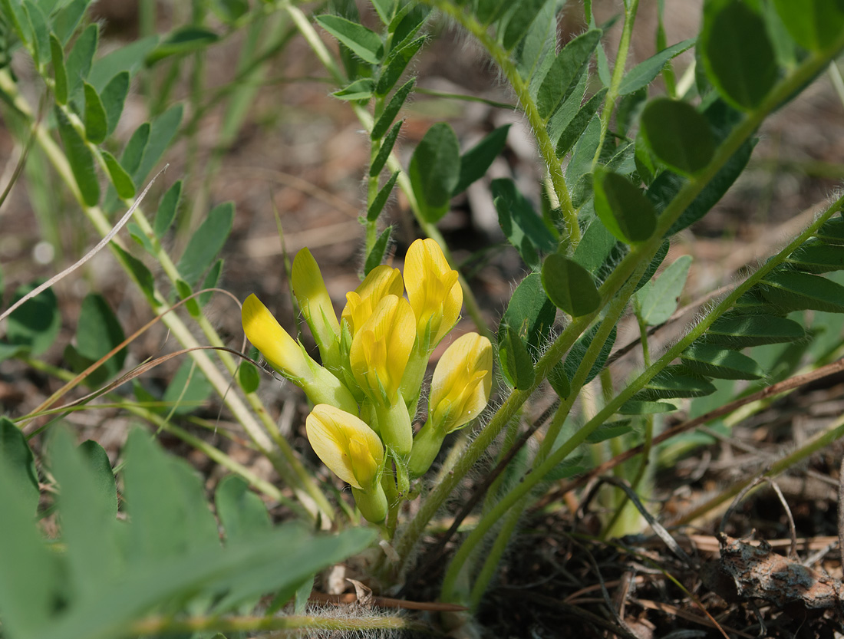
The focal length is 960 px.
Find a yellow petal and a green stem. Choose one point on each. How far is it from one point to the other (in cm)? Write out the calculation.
Yellow petal: pixel (432, 289), depth ≈ 13.3 cm
Green stem: pixel (545, 446), depth ≈ 14.3 cm
Difference in the image plane ≈ 2.9 cm
Depth difference = 14.3 - 13.3 = 1.0 cm
Total distance = √(difference in the image plane² + depth difference²) = √(2.9² + 1.0²) = 3.1 cm
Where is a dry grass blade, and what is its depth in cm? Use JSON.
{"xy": [116, 351], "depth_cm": 15.7}
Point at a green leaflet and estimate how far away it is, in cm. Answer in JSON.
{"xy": [752, 331], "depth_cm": 13.6}
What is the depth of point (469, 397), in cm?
13.6
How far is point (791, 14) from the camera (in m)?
0.10
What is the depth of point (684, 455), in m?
0.20
